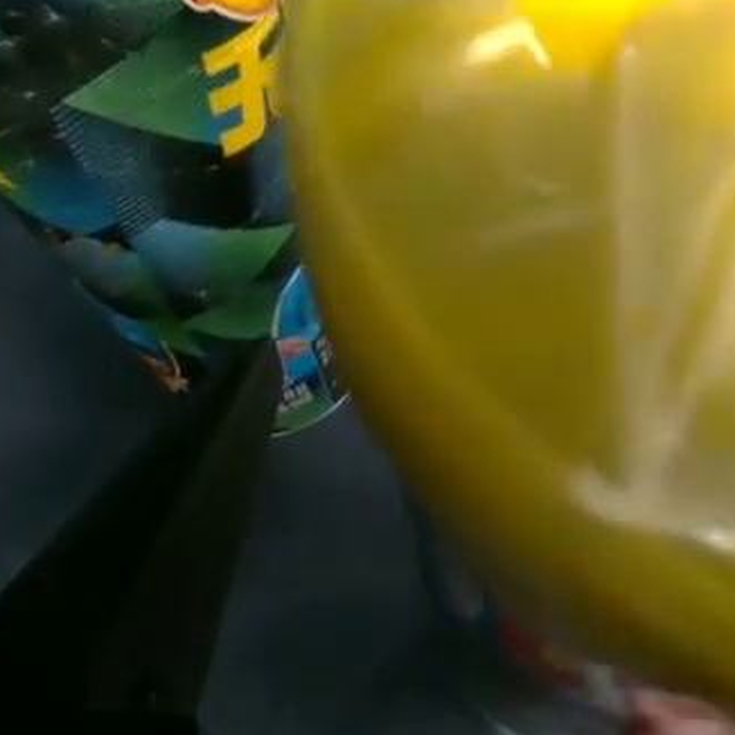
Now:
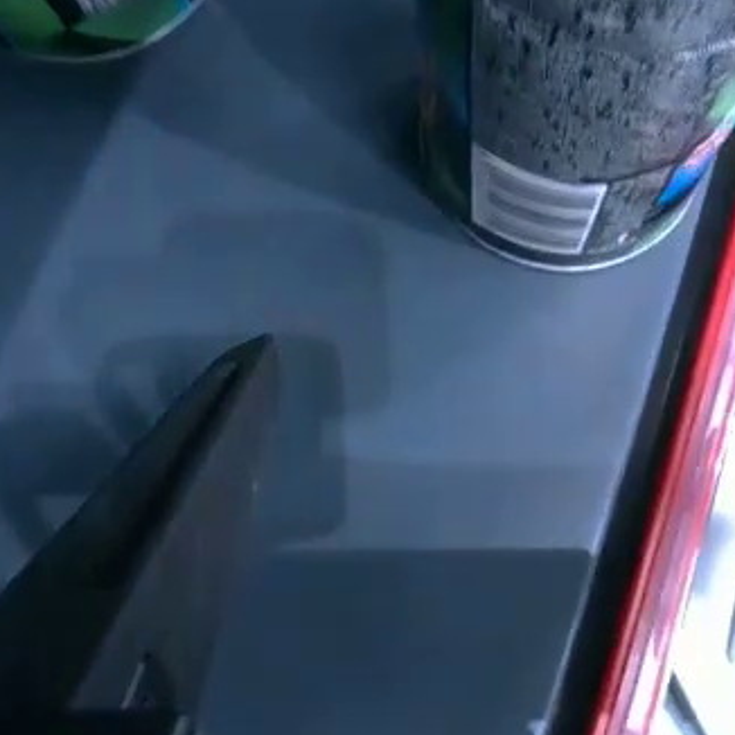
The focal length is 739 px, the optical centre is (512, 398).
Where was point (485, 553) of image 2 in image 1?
out of view
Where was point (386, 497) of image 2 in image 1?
out of view
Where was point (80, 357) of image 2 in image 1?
hidden
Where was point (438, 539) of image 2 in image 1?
out of view
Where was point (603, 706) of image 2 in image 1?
out of view
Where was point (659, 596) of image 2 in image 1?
out of view
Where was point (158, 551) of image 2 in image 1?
on the gripper
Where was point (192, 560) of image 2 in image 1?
on the gripper
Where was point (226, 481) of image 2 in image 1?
on the gripper
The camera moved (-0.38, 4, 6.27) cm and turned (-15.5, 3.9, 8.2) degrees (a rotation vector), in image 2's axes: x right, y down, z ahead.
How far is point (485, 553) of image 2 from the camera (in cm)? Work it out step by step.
Match in image 1: out of view, so can't triangulate
Depth ≈ 15.7 cm
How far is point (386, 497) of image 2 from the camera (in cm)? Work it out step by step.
Match in image 1: out of view, so can't triangulate
Depth ≈ 15.9 cm
